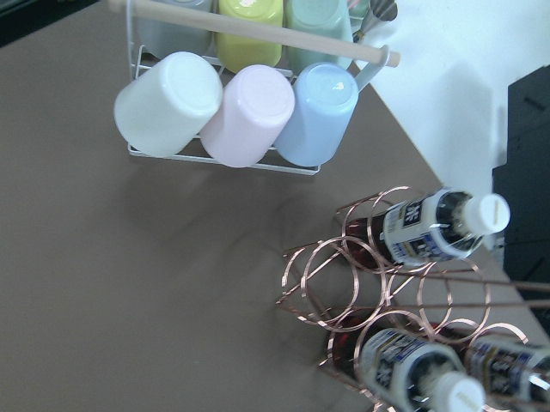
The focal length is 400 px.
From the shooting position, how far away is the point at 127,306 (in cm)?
42.4

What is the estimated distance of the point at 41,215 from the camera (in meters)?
0.402

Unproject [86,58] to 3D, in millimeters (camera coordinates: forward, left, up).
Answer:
(431, 204, 162)

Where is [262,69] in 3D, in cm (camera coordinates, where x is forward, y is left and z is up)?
(34.0, 1.1, 11.8)

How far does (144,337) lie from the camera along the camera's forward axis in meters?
0.427

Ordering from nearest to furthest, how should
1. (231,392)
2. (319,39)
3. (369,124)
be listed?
(319,39), (231,392), (369,124)

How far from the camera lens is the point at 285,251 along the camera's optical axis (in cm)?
50.4

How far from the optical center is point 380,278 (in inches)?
21.93

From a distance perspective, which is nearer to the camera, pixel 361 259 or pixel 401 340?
pixel 401 340

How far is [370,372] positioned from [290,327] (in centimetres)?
11.9

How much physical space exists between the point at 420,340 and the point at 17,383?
38.6 centimetres

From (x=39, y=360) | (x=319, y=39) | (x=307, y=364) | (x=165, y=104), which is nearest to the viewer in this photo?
(x=165, y=104)

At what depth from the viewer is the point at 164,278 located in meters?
0.442

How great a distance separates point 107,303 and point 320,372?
0.269 meters

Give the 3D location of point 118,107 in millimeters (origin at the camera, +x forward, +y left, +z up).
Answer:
(351, 138, 89)

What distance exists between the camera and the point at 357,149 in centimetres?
57.0

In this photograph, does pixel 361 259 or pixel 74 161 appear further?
pixel 361 259

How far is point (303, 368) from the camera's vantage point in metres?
0.495

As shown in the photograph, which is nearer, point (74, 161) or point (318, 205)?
point (74, 161)

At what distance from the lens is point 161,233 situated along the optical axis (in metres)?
0.447

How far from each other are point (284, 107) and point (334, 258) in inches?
9.94

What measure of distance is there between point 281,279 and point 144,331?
16.9cm

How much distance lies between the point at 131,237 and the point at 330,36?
0.954ft
